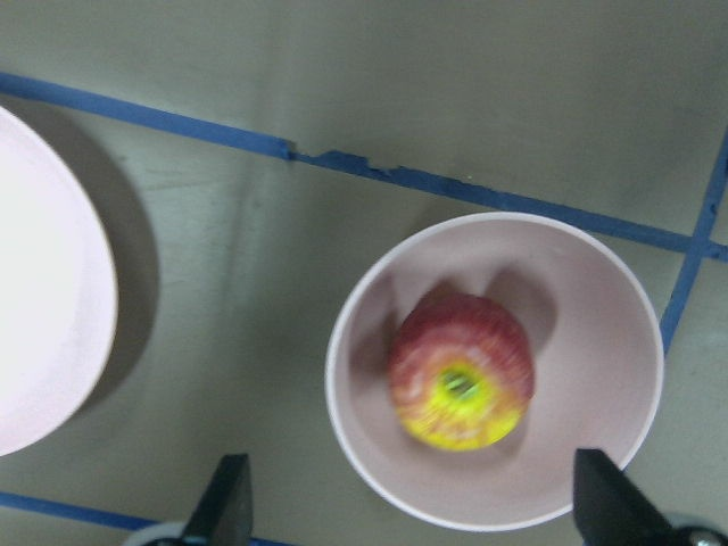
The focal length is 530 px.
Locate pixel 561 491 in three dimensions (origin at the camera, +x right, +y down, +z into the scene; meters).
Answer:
(0.094, 0.108, 0.257)

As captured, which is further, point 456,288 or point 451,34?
point 456,288

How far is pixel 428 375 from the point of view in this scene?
0.806 ft

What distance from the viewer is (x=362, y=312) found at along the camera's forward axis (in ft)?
0.85

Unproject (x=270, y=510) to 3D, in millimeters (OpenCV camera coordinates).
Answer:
(-60, 145, 320)

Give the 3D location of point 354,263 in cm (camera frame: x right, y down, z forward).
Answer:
(-0.8, -0.5, 28.9)

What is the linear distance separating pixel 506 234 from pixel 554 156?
63 millimetres

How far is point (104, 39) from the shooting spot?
0.26m

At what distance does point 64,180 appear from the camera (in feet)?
0.83

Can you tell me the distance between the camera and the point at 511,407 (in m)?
0.25

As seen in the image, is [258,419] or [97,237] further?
[258,419]

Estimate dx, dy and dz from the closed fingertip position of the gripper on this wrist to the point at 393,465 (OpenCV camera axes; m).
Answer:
(0.000, 0.038, 0.101)

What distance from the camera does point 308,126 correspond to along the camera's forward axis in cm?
27.3

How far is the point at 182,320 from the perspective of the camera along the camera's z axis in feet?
0.96

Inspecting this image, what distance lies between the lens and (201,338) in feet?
0.97

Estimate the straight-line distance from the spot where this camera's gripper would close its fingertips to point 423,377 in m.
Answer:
0.09

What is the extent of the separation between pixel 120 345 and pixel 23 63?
0.15 m

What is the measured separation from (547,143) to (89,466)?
1.048 ft

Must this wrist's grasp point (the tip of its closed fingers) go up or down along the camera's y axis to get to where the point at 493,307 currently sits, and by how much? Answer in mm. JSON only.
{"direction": "up", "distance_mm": 41}

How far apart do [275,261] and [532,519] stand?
0.18 meters

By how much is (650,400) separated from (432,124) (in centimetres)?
16.9

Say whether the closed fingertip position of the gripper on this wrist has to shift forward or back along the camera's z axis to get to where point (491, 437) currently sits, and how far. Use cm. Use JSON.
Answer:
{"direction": "forward", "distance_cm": 9.2}

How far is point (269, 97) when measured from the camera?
269 millimetres

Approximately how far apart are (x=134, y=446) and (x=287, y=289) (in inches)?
5.19
